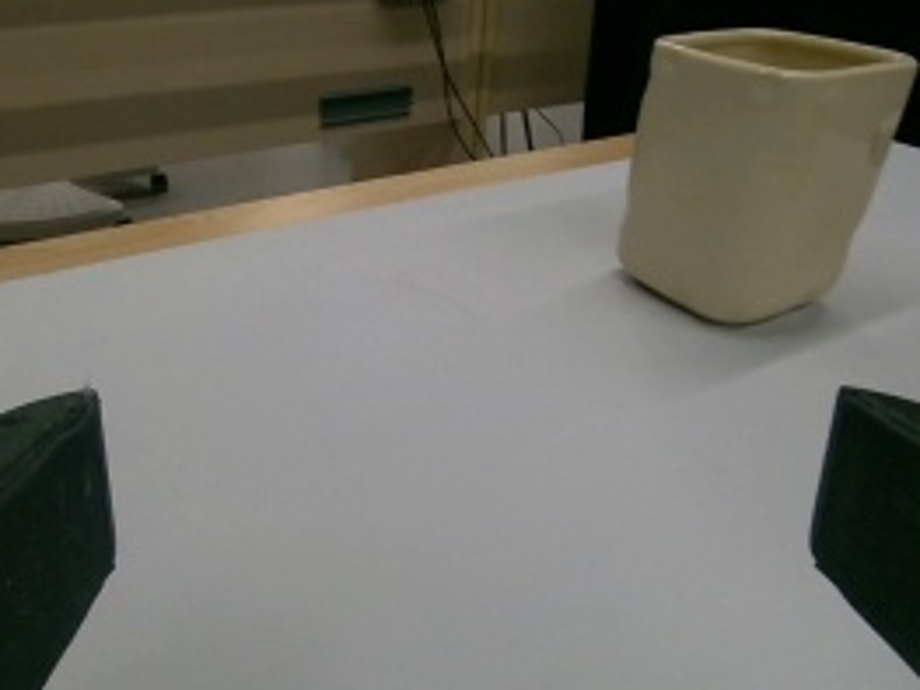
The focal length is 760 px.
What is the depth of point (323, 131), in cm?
155.2
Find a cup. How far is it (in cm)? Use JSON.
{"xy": [771, 106], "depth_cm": 27.8}
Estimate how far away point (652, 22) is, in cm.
130.9
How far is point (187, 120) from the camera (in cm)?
141.3
